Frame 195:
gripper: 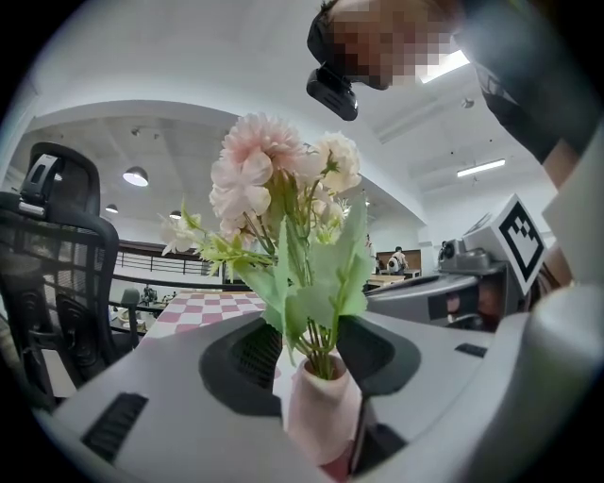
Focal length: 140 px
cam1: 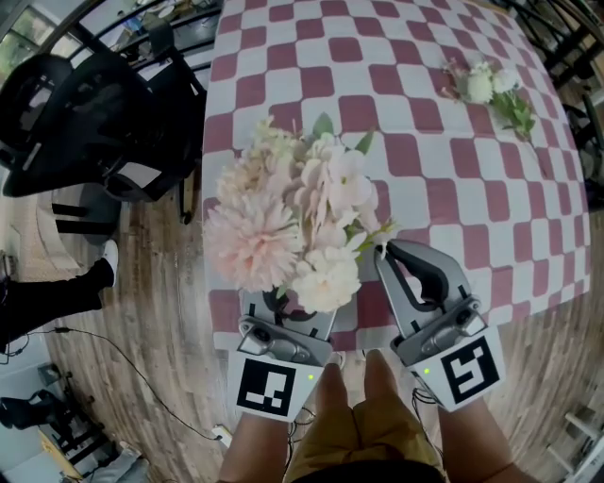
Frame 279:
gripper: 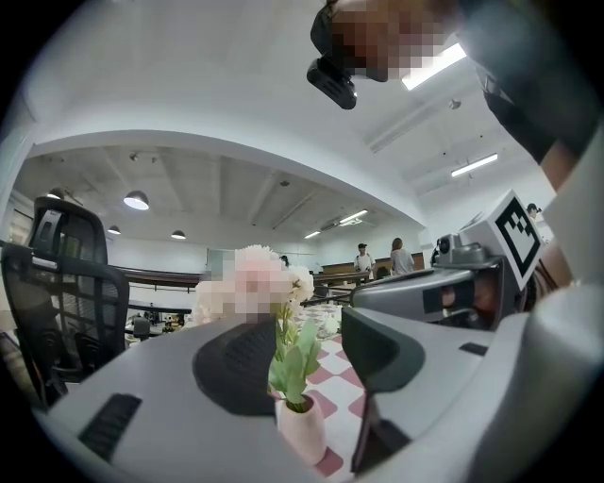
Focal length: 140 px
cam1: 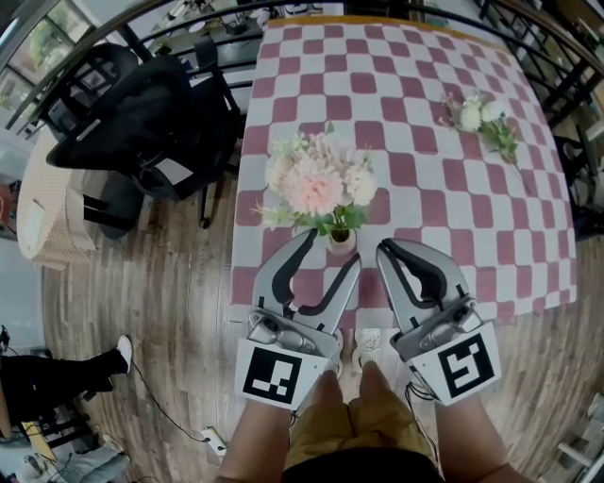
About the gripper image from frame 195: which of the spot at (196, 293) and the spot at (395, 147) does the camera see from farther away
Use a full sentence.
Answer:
In terms of distance to the camera, between the spot at (196, 293) and the spot at (395, 147) the larger belongs to the spot at (395, 147).
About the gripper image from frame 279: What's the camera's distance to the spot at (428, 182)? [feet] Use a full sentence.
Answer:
Looking through the camera, the spot at (428, 182) is about 11.6 feet away.
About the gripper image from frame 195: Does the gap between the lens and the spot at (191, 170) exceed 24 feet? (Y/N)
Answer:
N
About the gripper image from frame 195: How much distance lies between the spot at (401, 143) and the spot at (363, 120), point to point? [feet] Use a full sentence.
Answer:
distance from the spot at (401, 143) to the spot at (363, 120) is roughly 3.8 feet
